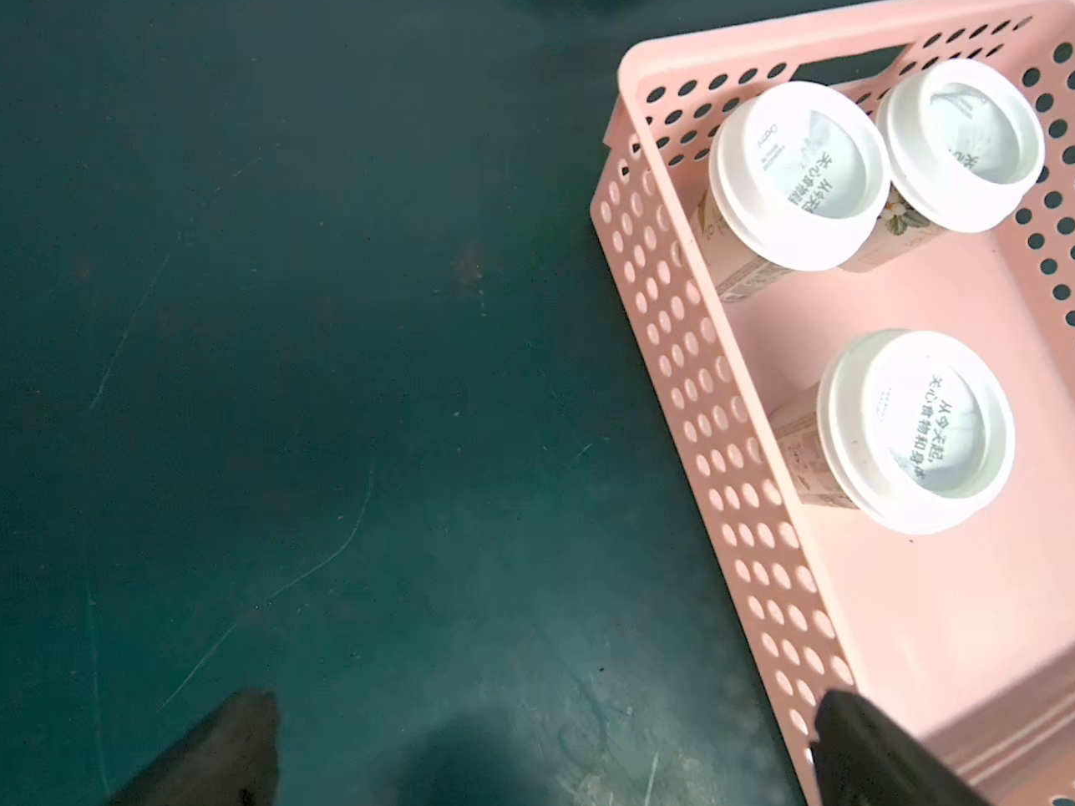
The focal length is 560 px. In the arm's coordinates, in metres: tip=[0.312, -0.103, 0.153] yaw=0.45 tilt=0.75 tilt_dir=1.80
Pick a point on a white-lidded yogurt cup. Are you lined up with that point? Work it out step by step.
White-lidded yogurt cup: at (894, 438)
Spot straight below the gripper: (481, 631)
Error right in the image ≈ 0.144 m
Error up in the image ≈ 0.066 m
Image right, in the arm's axes = (cos(yaw), sin(yaw)) = (cos(0.45), sin(0.45)) = (0.900, 0.435)
Image up, in the arm's axes = (-sin(yaw), cos(yaw)) = (-0.435, 0.900)
Move = error right * image right + error up * image up = 0.144 * (0.900, 0.435) + 0.066 * (-0.435, 0.900) = (0.101, 0.122) m
New position = tip + move = (0.312, -0.103) + (0.101, 0.122) = (0.413, 0.019) m
Distance to move = sqrt(0.101^2 + 0.122^2) = 0.158 m
Lined up (within 0.02 m)? 0.158 >= 0.02, so no
